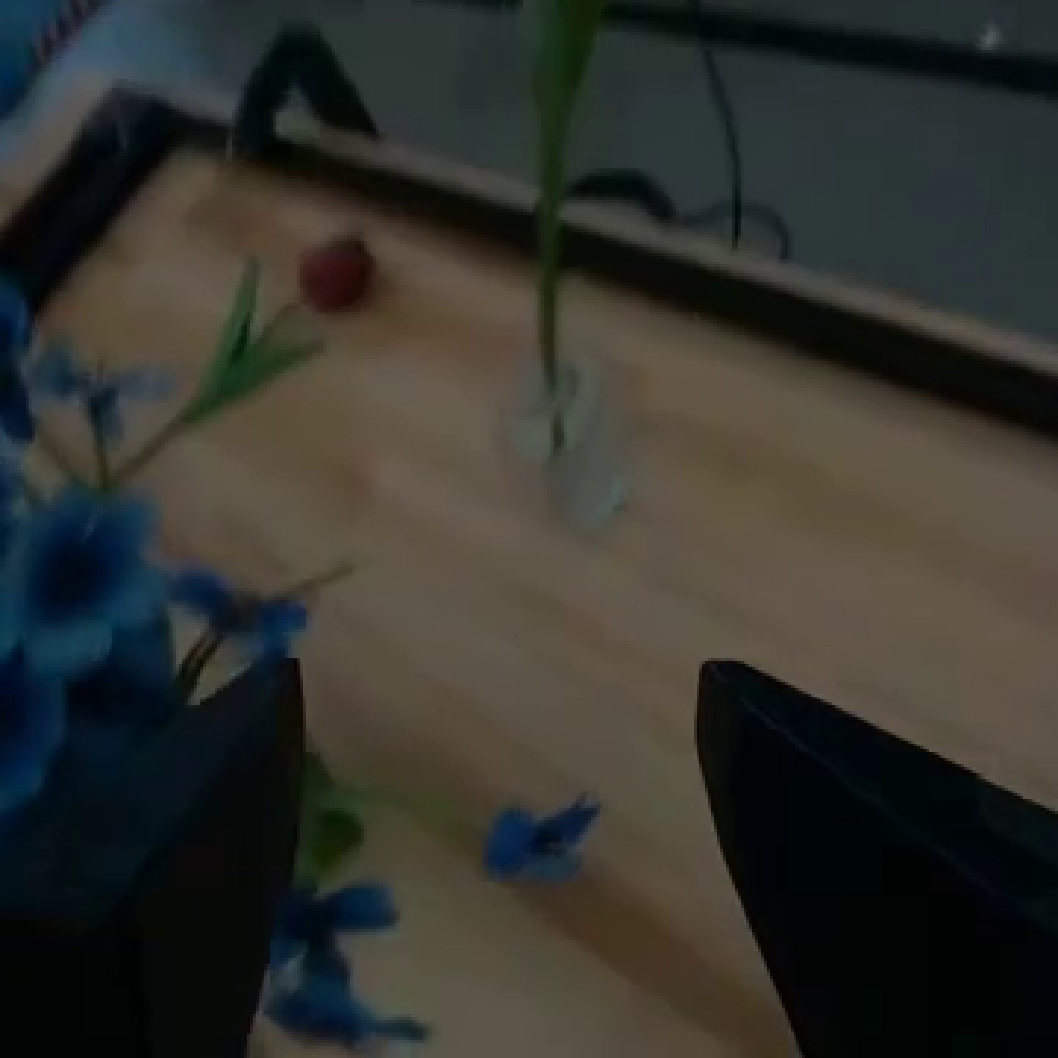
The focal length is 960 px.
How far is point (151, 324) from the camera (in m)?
0.630
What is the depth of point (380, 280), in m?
0.568
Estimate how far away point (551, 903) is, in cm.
38.4
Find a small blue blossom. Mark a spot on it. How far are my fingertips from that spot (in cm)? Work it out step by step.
Where the fingertips would meet: at (511, 697), depth: about 10.9 cm
Small blue blossom: at (74, 583), depth: about 17.7 cm
Forward = object depth - fingertip depth = 17.7 - 10.9 = 6.8 cm
Right of the fingertips: about -7.4 cm
Down from the fingertips: about -0.9 cm
Total distance = sqrt(forward^2 + right^2 + down^2) = sqrt(6.8^2 + (-7.4)^2 + (-0.9)^2) = 10.1 cm
